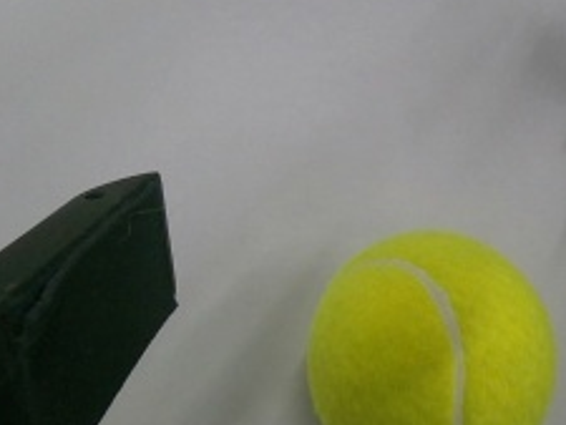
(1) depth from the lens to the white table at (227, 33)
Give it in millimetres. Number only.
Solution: 231
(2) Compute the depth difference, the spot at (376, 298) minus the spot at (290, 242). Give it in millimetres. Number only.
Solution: -66
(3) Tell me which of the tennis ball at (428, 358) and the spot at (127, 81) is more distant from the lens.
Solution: spot at (127, 81)
